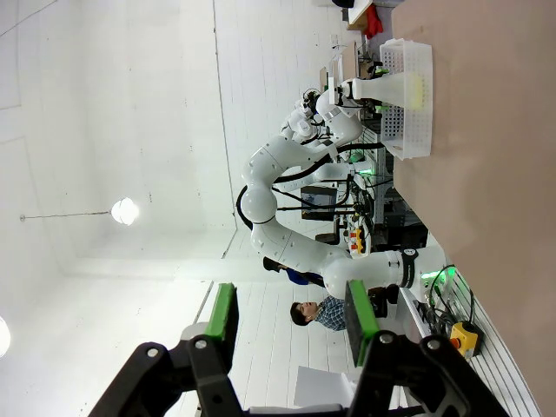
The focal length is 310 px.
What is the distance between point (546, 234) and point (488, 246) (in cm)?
15.4

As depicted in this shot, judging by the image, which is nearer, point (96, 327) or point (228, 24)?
point (96, 327)

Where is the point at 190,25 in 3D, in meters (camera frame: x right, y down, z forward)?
(-1.239, -2.621, 3.674)

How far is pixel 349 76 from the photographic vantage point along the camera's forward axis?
168.6 centimetres

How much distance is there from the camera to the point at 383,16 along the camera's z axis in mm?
3431

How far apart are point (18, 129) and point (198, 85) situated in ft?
8.304

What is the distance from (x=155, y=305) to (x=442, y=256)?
2.907m

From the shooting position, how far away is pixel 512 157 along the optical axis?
0.363 metres

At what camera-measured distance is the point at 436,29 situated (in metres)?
0.534

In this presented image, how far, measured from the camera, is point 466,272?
0.516m

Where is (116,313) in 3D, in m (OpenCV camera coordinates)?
(-1.706, 1.032, 2.857)

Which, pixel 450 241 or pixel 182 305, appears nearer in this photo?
pixel 450 241

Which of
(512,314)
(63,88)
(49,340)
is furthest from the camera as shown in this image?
(63,88)

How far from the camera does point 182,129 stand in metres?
4.211

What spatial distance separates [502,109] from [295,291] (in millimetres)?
2932

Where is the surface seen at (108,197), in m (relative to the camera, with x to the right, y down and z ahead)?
(-2.743, -0.269, 4.480)

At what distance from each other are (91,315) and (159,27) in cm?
381.9

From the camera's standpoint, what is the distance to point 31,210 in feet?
10.161

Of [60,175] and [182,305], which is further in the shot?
[60,175]

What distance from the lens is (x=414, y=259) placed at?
896 mm

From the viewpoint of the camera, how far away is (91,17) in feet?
11.166

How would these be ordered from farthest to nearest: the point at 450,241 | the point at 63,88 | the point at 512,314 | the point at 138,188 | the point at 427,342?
1. the point at 138,188
2. the point at 63,88
3. the point at 450,241
4. the point at 512,314
5. the point at 427,342

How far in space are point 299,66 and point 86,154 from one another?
3428 mm
